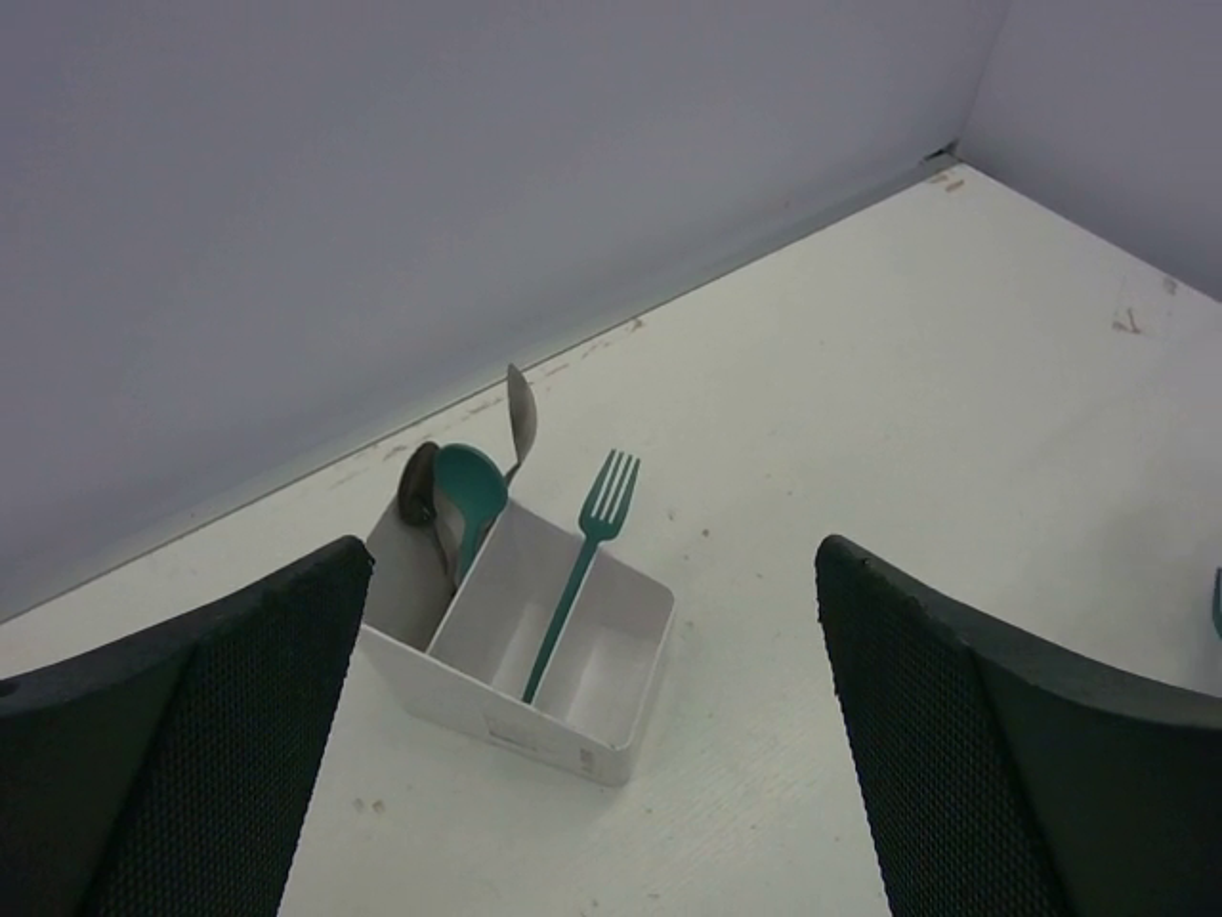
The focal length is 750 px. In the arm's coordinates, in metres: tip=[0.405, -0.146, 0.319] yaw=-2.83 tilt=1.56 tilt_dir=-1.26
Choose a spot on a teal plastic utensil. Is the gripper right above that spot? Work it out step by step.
Teal plastic utensil: pixel (604, 511)
Going straight down, the gripper lands at: (617, 907)
Error right in the image ≈ -0.003 m
Error up in the image ≈ 0.157 m
Image right, in the arm's axes = (cos(yaw), sin(yaw)) = (cos(-2.83), sin(-2.83)) = (-0.952, -0.307)
Image up, in the arm's axes = (-sin(yaw), cos(yaw)) = (0.307, -0.952)
Move = error right × image right + error up × image up = -0.003 × (-0.952, -0.307) + 0.157 × (0.307, -0.952) = (0.051, -0.149) m
Goal = tip + move = (0.405, -0.146) + (0.051, -0.149) = (0.456, -0.295) m
Length of the move = √(0.051² + (-0.149)²) = 0.157 m
Lined up (within 0.02 m)? 0.157 ≥ 0.02, so no
